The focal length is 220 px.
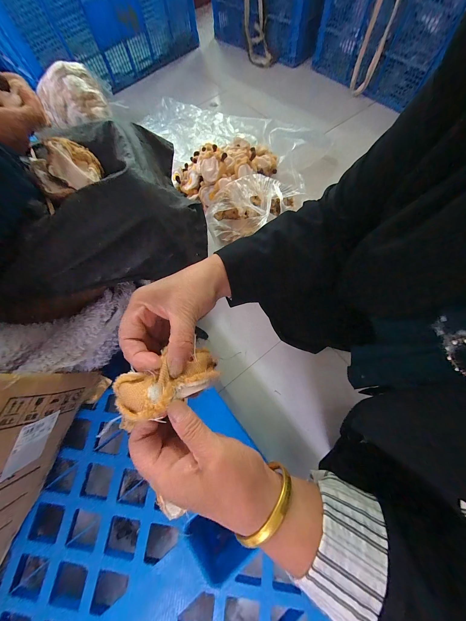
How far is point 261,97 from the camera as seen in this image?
3.864ft

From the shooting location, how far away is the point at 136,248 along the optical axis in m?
0.412

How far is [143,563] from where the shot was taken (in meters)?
0.414

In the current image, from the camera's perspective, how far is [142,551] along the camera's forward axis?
42.6cm

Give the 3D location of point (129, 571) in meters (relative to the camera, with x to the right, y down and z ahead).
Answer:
(-0.196, 0.495, 0.409)

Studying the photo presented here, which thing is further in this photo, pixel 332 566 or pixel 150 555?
pixel 150 555

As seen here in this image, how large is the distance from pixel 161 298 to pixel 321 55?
161.9 centimetres

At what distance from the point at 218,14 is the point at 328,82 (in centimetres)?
76.5

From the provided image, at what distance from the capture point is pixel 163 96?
1033 mm

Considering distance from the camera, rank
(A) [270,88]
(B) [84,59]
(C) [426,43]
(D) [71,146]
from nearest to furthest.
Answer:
(D) [71,146]
(C) [426,43]
(B) [84,59]
(A) [270,88]

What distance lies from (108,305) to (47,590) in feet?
1.753

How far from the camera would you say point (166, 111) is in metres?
1.028

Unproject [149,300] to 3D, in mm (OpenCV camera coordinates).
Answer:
(-77, -9, 199)

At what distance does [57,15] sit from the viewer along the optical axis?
0.868m

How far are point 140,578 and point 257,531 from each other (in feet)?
1.524

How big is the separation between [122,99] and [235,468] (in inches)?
57.75

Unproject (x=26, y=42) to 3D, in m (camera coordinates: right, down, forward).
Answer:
(-0.838, -1.090, 0.876)

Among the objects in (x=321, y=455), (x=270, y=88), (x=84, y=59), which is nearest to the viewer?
(x=321, y=455)

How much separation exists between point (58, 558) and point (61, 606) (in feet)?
0.246

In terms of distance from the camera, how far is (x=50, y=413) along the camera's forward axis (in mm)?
384

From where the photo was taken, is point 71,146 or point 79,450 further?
point 79,450

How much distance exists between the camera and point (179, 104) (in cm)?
102.7

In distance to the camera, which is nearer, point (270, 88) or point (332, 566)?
point (332, 566)
